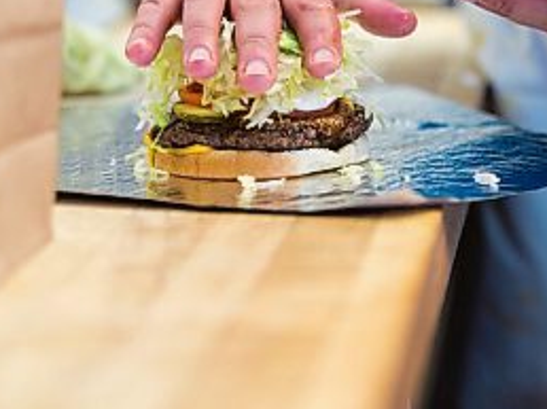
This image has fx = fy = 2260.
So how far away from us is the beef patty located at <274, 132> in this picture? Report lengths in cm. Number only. 112.7
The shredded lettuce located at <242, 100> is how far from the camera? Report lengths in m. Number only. 1.131
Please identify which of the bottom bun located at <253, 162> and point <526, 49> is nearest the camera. bottom bun located at <253, 162>
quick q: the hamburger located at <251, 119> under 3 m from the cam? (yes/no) Yes.
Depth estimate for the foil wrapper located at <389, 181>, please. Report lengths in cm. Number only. 109.1
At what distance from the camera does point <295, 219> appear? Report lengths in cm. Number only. 101.1
